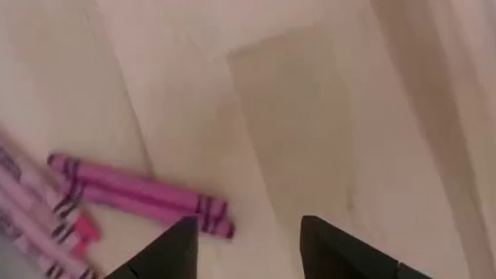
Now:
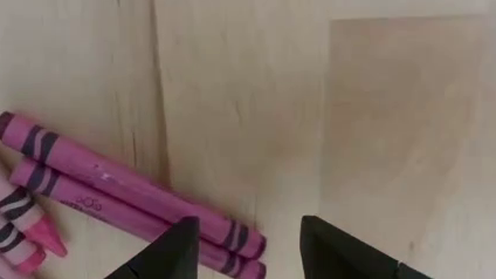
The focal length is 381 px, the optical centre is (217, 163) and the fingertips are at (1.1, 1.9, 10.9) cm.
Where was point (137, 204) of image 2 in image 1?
[137, 195]
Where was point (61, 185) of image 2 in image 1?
[88, 190]
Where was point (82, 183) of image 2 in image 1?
[100, 187]
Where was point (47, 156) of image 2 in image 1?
[77, 174]
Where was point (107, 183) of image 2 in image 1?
[115, 186]
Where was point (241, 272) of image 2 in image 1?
[216, 229]
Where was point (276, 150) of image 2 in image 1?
[218, 144]
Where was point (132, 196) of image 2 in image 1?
[132, 190]
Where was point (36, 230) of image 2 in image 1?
[79, 224]
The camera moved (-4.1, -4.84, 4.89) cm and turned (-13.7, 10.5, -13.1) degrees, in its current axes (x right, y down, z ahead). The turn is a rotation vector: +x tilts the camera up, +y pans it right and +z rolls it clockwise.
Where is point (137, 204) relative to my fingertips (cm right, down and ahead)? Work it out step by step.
Same point in image 1: (137, 195)
Lens distortion: small
Without the rotation = (137, 195) rotated by (13.7, -10.5, 13.1) degrees = (64, 74)
Shift in y = 74 - 204 = -130 px
Pixels from centre = 74 - 163 = -89 px
Depth = (focal length * move down - pixels from centre * move ahead) / shift = (381 * (-4.84) - (-89) * 4.89) / (-130) = (-1844.04 - (-435.21)) / (-130) = -1408.83 / (-130) = 10.8 cm
Right of the camera = (x - centre x) * depth / focal length = (137 - 217) * 10.8 / 381 = -2.3 cm
Down from the camera = (y - centre y) * depth / focal length = (204 - 163) * 10.8 / 381 = 1.2 cm
From the fingertips = (right, down, depth) - fingertips = (-2.3, 1.2, 10.8) - (1.1, 1.9, 10.9) = (-3.4, -0.7, -0.1) cm
Between the fingers? maybe
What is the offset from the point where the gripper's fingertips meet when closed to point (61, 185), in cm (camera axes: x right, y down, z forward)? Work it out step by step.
Same point in image 1: (88, 190)
Lens distortion: small
Without the rotation = (88, 190) rotated by (13.7, -10.5, 13.1) degrees = (8, 55)
Shift in y = 55 - 185 = -130 px
Pixels from centre = 55 - 163 = -108 px
Depth = (focal length * move down - pixels from centre * move ahead) / shift = (381 * (-4.84) - (-108) * 4.89) / (-130) = (-1844.04 - (-528.12)) / (-130) = -1315.92 / (-130) = 10.1 cm
Right of the camera = (x - centre x) * depth / focal length = (61 - 217) * 10.1 / 381 = -4.1 cm
Down from the camera = (y - centre y) * depth / focal length = (185 - 163) * 10.1 / 381 = 0.6 cm
From the fingertips = (right, down, depth) - fingertips = (-4.1, 0.6, 10.1) - (1.1, 1.9, 10.9) = (-5.2, -1.3, -0.8) cm
Between the fingers? no
